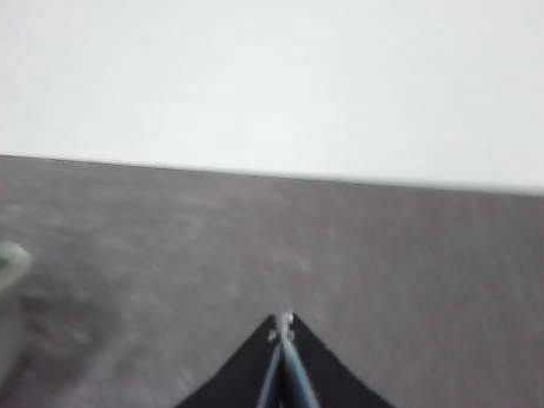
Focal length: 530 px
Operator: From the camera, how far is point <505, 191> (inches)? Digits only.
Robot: 29.1
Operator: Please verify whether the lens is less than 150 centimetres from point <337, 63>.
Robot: yes
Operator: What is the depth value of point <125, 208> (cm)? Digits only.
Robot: 71.3
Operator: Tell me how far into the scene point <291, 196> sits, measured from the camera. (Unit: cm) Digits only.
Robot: 73.8
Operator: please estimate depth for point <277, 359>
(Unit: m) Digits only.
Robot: 0.107
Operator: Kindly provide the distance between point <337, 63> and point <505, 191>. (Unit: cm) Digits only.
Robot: 29.3
